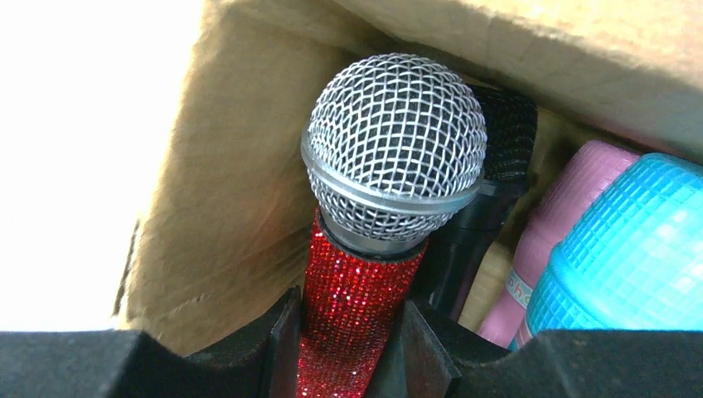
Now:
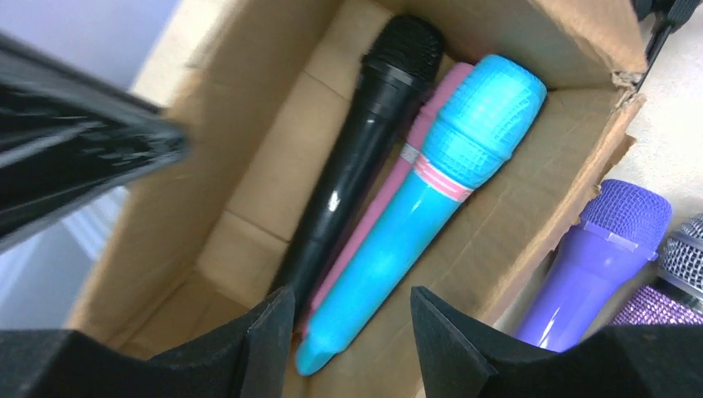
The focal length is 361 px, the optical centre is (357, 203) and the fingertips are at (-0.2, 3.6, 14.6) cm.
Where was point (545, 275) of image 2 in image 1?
out of view
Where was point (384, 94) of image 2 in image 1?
[466, 214]
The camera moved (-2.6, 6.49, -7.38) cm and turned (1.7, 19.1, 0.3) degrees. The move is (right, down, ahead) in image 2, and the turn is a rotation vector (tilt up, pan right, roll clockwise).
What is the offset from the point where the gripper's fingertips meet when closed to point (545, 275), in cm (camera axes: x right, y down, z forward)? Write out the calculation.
In image 1: out of view, so can't triangulate
Depth by eye: about 24.7 cm
Right of the camera: about 13.0 cm
Down from the camera: about 5.0 cm
From the fingertips = (right, down, depth) - fingertips = (13.0, 5.0, 24.7) - (-0.2, 3.6, 14.6) = (13.2, 1.4, 10.1) cm
Is that point where the fingertips would close? no
